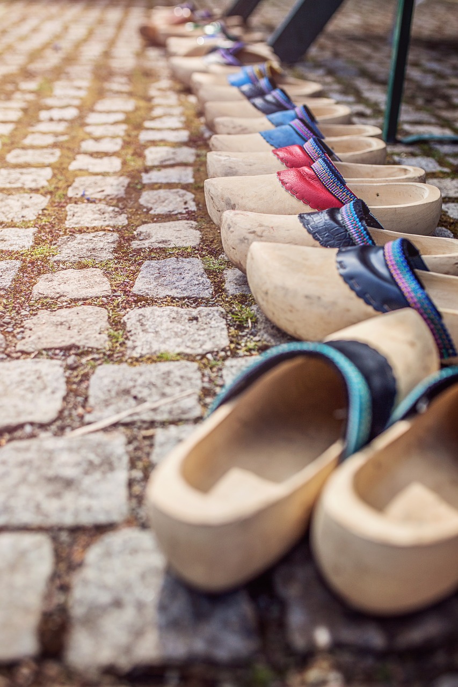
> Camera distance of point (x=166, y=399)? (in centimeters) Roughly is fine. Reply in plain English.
Point (x=166, y=399) is at a depth of 67 cm.
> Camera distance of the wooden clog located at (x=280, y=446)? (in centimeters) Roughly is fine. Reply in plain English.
The wooden clog located at (x=280, y=446) is at a depth of 59 cm.
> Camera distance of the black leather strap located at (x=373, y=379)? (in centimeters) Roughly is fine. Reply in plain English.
The black leather strap located at (x=373, y=379) is at a depth of 58 cm.
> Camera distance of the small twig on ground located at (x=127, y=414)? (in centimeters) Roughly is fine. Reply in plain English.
The small twig on ground located at (x=127, y=414) is at a depth of 66 cm.
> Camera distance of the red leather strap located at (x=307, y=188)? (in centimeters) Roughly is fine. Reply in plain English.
The red leather strap located at (x=307, y=188) is at a depth of 84 cm.
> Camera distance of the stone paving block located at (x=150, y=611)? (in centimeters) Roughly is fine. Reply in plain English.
The stone paving block located at (x=150, y=611) is at a depth of 52 cm.
